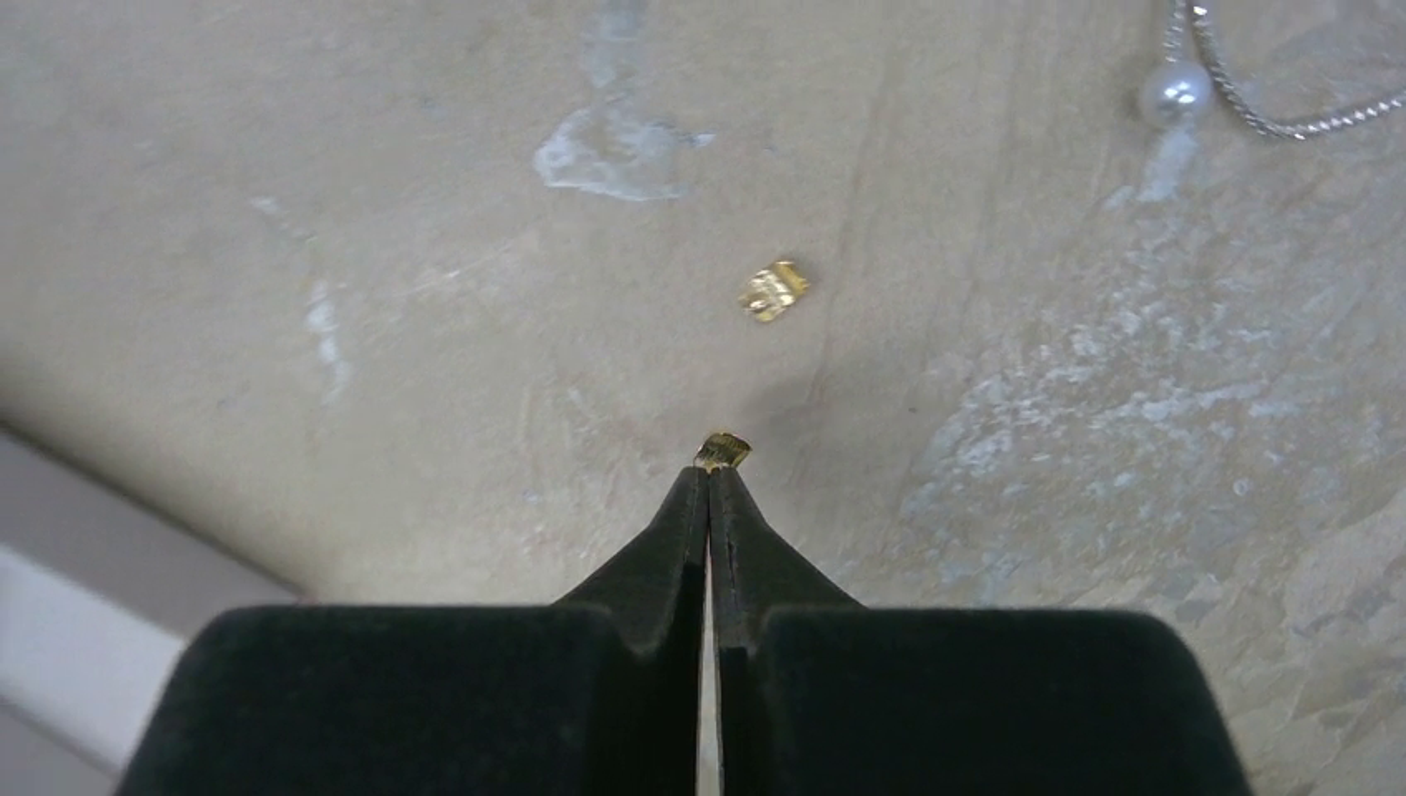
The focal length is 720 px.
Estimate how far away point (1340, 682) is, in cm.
18.0
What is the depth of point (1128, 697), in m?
0.031
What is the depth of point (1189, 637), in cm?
17.9
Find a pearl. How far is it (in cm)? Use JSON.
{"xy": [1174, 98], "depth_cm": 12.9}
